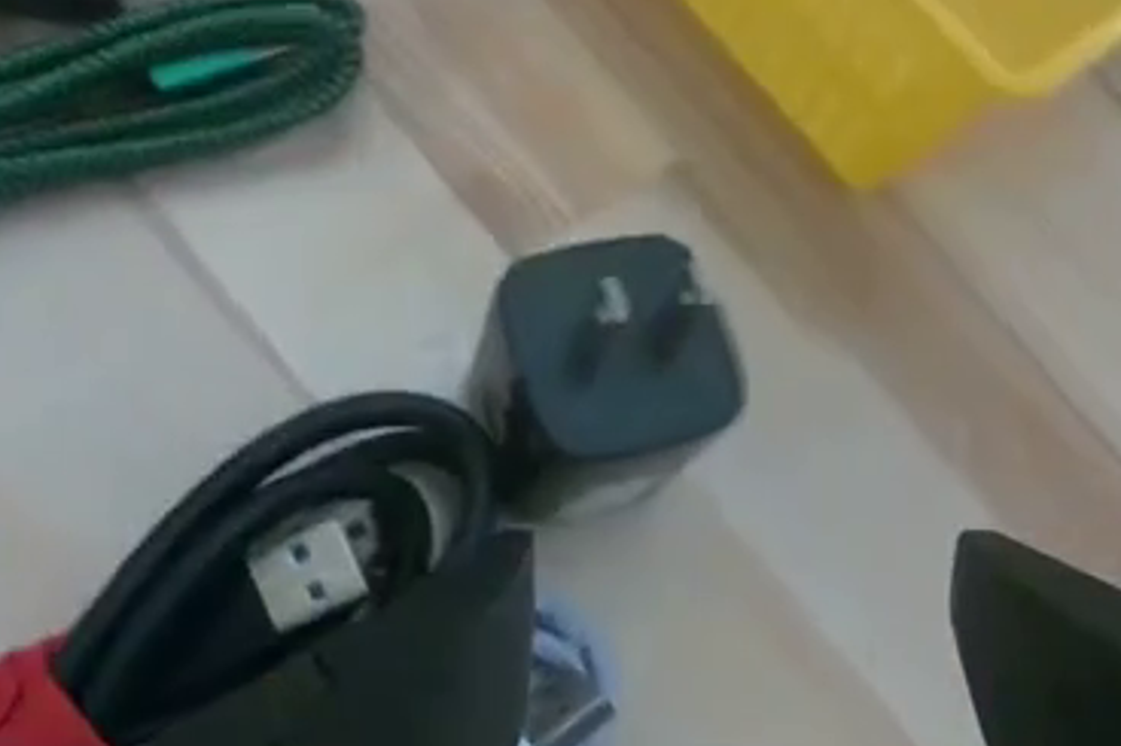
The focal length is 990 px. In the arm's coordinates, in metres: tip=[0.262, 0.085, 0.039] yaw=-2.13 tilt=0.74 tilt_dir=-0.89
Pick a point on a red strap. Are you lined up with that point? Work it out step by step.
Red strap: at (13, 723)
Where the gripper would land if lowered vertically: (605, 625)
Offset right in the image ≈ -0.079 m
Offset up in the image ≈ -0.017 m
Image right, in the arm's axes = (cos(yaw), sin(yaw)) = (cos(-2.13), sin(-2.13)) = (-0.531, -0.848)
Image up, in the arm's axes = (-sin(yaw), cos(yaw)) = (0.848, -0.531)
Move = offset right · image right + offset up · image up = -0.079 · (-0.531, -0.848) + (-0.017) · (0.848, -0.531) = (0.028, 0.076) m
Target = tip + move = (0.262, 0.085) + (0.028, 0.076) = (0.290, 0.161) m
Length of the move = √(0.028² + 0.076²) = 0.081 m
Lined up (within 0.02 m)? 0.081 ≥ 0.02, so no
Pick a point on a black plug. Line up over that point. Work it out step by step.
Black plug: at (607, 388)
Where the gripper would land if lowered vertically: (605, 625)
Offset right in the image ≈ -0.010 m
Offset up in the image ≈ 0.029 m
Image right, in the arm's axes = (cos(yaw), sin(yaw)) = (cos(-2.13), sin(-2.13)) = (-0.531, -0.848)
Image up, in the arm's axes = (-sin(yaw), cos(yaw)) = (0.848, -0.531)
Move = offset right · image right + offset up · image up = -0.010 · (-0.531, -0.848) + 0.029 · (0.848, -0.531) = (0.030, -0.007) m
Target = tip + move = (0.262, 0.085) + (0.030, -0.007) = (0.292, 0.078) m
Length of the move = √(0.030² + (-0.007)²) = 0.031 m
Lined up already (within 0.02 m)? 0.031 ≥ 0.02, so no
